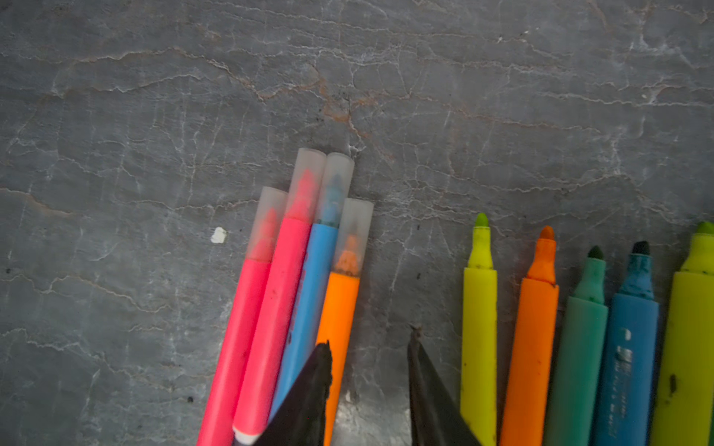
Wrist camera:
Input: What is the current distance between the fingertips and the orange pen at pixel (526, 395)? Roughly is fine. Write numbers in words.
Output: eight centimetres
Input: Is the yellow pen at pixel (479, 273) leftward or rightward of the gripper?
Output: right
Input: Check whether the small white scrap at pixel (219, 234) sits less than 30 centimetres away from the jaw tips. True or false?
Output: true
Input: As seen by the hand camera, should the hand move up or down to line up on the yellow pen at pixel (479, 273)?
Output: up
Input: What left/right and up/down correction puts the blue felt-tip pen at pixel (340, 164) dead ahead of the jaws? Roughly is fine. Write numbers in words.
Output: one centimetre left; five centimetres up
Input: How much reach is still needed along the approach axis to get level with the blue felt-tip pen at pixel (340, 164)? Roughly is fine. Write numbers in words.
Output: seven centimetres
